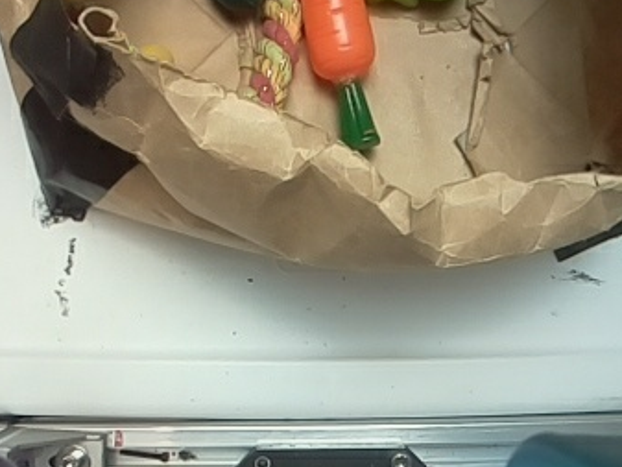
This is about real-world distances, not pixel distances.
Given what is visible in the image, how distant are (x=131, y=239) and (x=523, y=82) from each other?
18.0 centimetres

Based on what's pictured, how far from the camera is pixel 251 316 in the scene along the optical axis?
0.255 metres

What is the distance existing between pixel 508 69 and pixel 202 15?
133 mm

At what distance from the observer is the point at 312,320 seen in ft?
0.841

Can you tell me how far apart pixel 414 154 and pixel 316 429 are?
0.403 ft

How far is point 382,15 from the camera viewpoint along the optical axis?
0.269 m

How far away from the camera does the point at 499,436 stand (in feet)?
0.853

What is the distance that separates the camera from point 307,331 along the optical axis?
0.256 m

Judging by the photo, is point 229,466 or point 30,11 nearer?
point 30,11

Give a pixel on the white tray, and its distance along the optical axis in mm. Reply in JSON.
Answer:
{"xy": [314, 322], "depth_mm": 256}

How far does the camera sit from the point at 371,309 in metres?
0.259

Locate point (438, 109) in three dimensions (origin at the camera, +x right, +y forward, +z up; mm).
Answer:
(54, 267, 52)

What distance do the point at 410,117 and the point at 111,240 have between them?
0.137m

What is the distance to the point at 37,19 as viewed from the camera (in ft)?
0.542

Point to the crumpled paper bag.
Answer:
[296, 185]

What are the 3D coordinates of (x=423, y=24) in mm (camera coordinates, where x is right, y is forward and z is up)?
(48, 269, 89)

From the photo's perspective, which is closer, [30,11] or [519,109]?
[30,11]

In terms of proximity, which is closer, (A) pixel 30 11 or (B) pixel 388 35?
(A) pixel 30 11

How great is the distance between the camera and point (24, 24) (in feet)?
0.549
